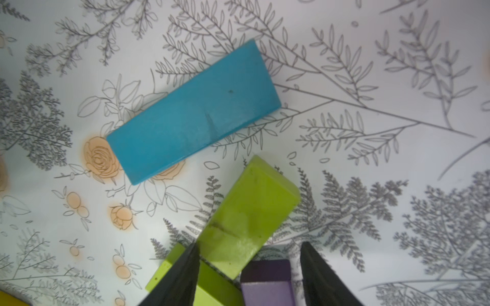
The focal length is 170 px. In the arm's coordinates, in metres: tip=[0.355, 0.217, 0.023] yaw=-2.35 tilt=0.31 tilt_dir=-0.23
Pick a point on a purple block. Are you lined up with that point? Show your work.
Purple block: pixel (266, 275)
Where the gripper would land: (248, 252)
Gap right in the image: about 0.011 m
Gap up in the image: about -0.014 m
Image right, in the arm's axes = (cos(yaw), sin(yaw)) = (cos(-2.35), sin(-2.35)) = (-0.703, -0.711)
Image up, in the arm's axes = (-sin(yaw), cos(yaw)) = (0.711, -0.703)
Move = gap right * image right + gap up * image up = 0.011 * (-0.703, -0.711) + (-0.014) * (0.711, -0.703) = (-0.018, 0.002) m
Goal = tip + move = (0.355, 0.217) + (-0.018, 0.002) = (0.337, 0.219) m
Distance to move = sqrt((-0.018)^2 + 0.002^2) = 0.018 m
Lined up (within 0.02 m)? 0.018 < 0.02, so yes
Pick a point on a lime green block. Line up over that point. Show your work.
Lime green block: pixel (262, 198)
Where the gripper would land: (248, 252)
Gap right in the image: about 0.007 m
Gap up in the image: about 0.032 m
Image right, in the arm's axes = (cos(yaw), sin(yaw)) = (cos(-2.35), sin(-2.35)) = (-0.703, -0.711)
Image up, in the arm's axes = (-sin(yaw), cos(yaw)) = (0.711, -0.703)
Move = gap right * image right + gap up * image up = 0.007 * (-0.703, -0.711) + 0.032 * (0.711, -0.703) = (0.018, -0.027) m
Goal = tip + move = (0.355, 0.217) + (0.018, -0.027) = (0.373, 0.190) m
Distance to move = sqrt(0.018^2 + (-0.027)^2) = 0.032 m
Already lined up (within 0.02 m)? 0.032 >= 0.02, so no
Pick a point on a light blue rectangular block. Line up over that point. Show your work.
Light blue rectangular block: pixel (228, 96)
Where the gripper would land: (248, 252)
Gap right in the image: about -0.009 m
Gap up in the image: about 0.077 m
Image right, in the arm's axes = (cos(yaw), sin(yaw)) = (cos(-2.35), sin(-2.35)) = (-0.703, -0.711)
Image up, in the arm's axes = (-sin(yaw), cos(yaw)) = (0.711, -0.703)
Move = gap right * image right + gap up * image up = -0.009 * (-0.703, -0.711) + 0.077 * (0.711, -0.703) = (0.061, -0.048) m
Goal = tip + move = (0.355, 0.217) + (0.061, -0.048) = (0.416, 0.169) m
Distance to move = sqrt(0.061^2 + (-0.048)^2) = 0.078 m
Already lined up (within 0.02 m)? 0.078 >= 0.02, so no
